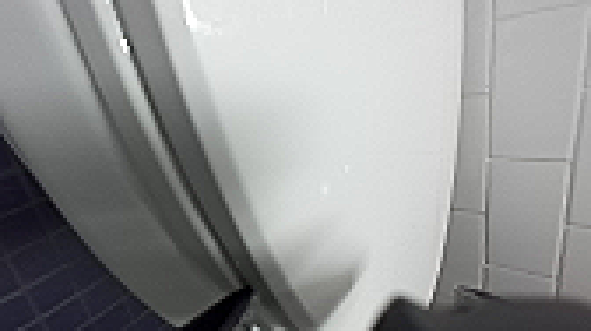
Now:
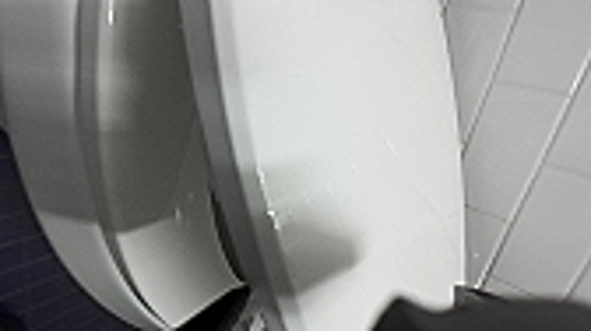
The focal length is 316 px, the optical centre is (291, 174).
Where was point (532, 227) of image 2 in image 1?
out of view
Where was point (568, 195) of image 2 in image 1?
out of view
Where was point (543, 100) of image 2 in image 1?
out of view
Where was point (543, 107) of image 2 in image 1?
out of view
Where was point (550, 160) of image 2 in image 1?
out of view
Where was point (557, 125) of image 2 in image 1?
out of view
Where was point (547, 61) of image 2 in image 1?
out of view
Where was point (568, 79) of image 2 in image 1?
out of view
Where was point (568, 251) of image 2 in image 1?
out of view
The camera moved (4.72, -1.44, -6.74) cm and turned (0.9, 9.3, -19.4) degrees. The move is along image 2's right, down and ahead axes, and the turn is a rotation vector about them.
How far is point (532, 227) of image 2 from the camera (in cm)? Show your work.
Match in image 1: out of view, so can't triangulate
Depth: about 41.4 cm
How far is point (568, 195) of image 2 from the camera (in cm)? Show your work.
Match in image 1: out of view, so can't triangulate
Depth: about 38.7 cm
